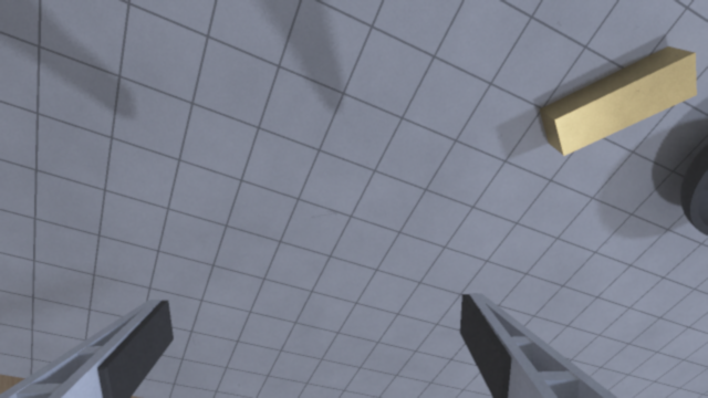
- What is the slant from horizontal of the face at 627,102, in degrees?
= 0
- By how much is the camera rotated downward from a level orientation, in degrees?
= 58
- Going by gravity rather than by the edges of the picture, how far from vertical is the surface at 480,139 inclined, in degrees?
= 90
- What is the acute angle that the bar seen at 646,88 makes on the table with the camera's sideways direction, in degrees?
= 28
